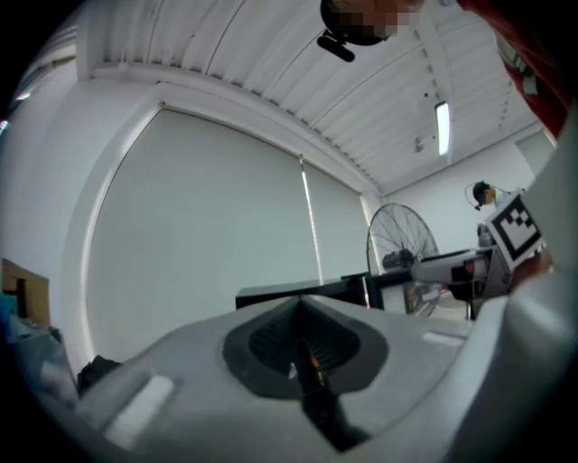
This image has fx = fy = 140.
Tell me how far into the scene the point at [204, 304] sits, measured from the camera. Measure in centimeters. It's roughly 66.1 centimeters from the lens.
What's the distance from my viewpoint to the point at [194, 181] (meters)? It's about 0.844 meters away.
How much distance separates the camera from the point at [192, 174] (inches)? Close to 33.3 inches.
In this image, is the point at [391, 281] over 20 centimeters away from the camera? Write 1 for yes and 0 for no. 1
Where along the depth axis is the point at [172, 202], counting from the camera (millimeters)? Looks like 710 millimeters.
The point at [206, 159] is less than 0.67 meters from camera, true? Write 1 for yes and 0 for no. 0
